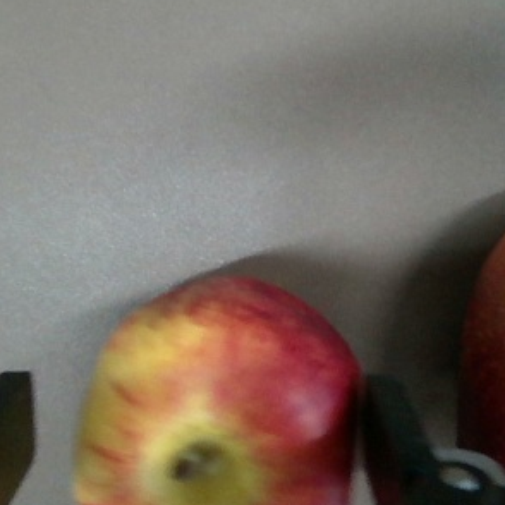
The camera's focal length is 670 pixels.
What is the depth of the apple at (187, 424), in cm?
15.1
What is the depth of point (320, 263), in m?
0.20
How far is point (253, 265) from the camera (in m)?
0.20
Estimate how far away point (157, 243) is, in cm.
20.5
